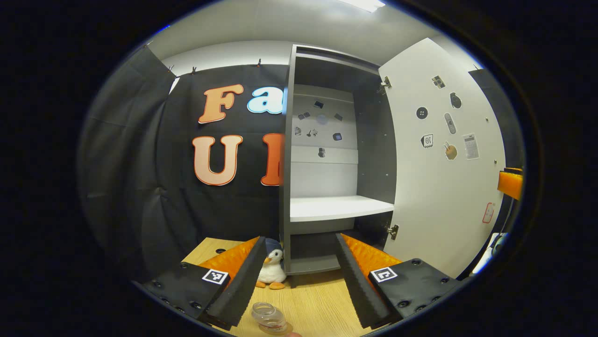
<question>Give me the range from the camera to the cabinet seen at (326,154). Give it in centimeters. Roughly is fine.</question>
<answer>Estimated at 66 cm.</answer>
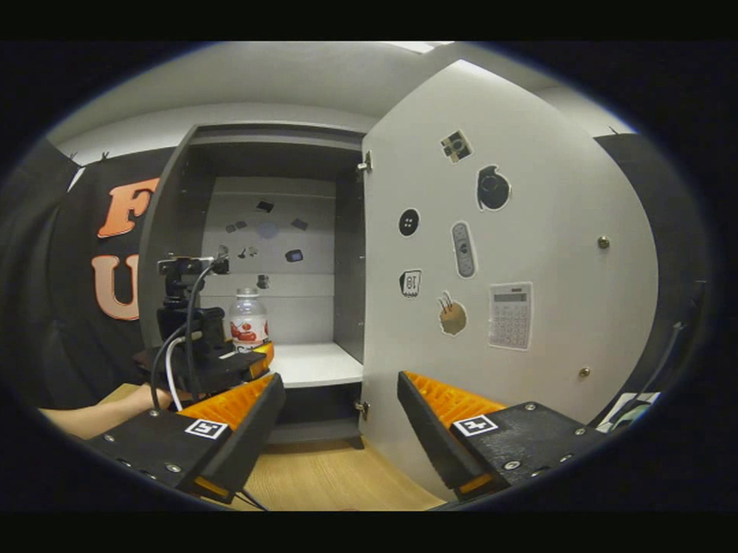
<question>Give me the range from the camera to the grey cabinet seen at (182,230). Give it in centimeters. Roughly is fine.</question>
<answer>Estimated at 39 cm.</answer>
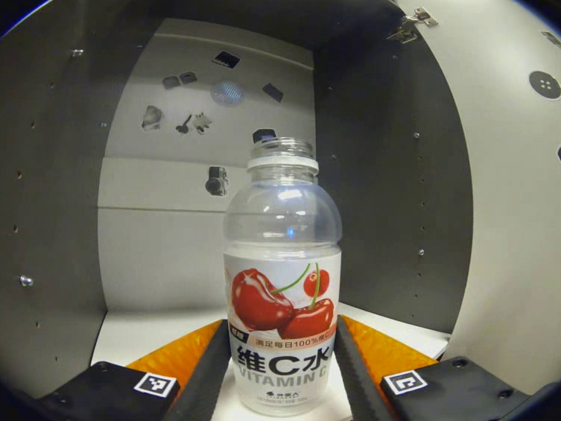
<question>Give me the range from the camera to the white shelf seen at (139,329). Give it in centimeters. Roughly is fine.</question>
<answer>Estimated at 22 cm.</answer>
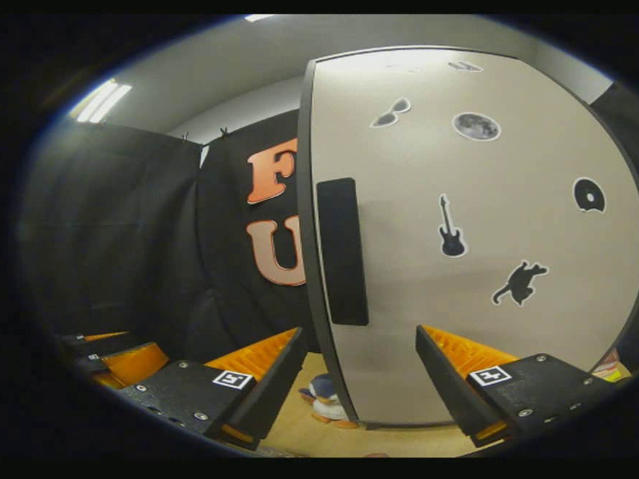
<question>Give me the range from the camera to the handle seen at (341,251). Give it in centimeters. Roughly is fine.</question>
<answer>Estimated at 18 cm.</answer>
